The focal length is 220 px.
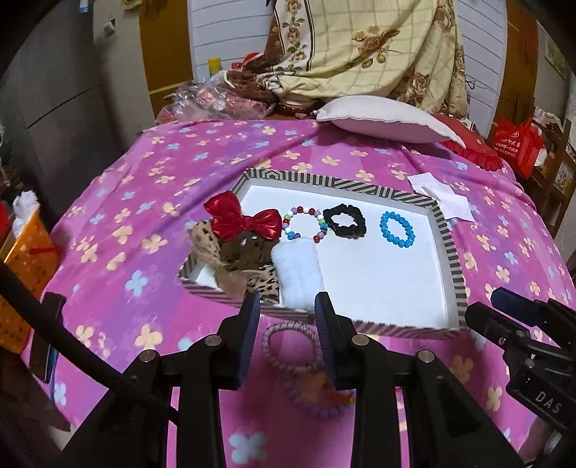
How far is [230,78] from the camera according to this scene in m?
0.71

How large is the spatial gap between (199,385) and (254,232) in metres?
0.23

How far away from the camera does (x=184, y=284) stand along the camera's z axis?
0.746ft

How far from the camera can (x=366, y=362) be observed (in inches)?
2.51

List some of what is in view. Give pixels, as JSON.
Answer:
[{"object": "pinkish bracelet", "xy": [290, 346]}]

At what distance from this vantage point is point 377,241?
29.7cm

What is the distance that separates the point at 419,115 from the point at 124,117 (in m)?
1.72

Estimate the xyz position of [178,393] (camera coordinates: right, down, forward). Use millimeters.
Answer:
(-112, 154, 165)

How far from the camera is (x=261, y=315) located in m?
0.23

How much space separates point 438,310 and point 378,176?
0.972ft

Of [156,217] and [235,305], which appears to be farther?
[156,217]

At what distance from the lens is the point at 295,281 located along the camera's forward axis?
0.21 meters

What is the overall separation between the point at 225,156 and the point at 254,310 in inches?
17.92

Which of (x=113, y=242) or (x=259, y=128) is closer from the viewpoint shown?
(x=113, y=242)

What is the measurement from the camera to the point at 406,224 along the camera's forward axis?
0.31m

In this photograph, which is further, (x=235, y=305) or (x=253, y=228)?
(x=253, y=228)

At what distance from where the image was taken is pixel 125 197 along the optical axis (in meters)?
0.39

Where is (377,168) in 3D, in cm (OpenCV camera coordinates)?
(19.5, -16.2, 44.2)
